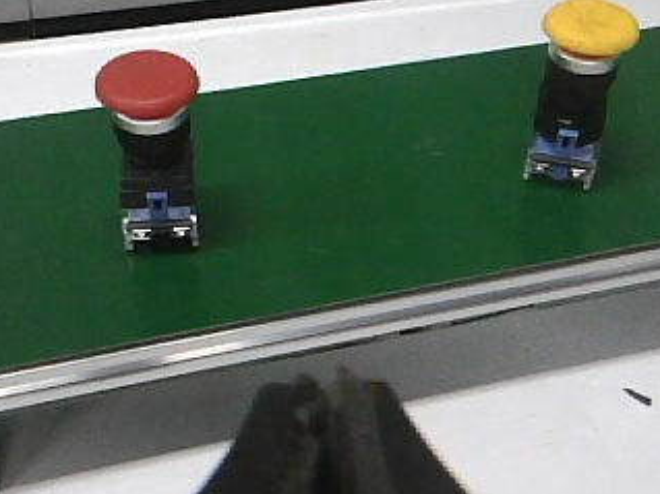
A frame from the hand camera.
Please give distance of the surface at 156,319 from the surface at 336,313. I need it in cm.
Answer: 6.8 cm.
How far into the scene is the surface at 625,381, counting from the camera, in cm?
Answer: 45.5 cm.
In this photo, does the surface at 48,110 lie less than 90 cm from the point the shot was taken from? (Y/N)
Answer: Y.
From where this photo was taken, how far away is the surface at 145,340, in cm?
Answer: 37.4 cm.
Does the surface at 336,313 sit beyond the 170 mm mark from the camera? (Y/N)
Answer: Y.
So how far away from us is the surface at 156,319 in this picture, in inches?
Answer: 15.0 in.
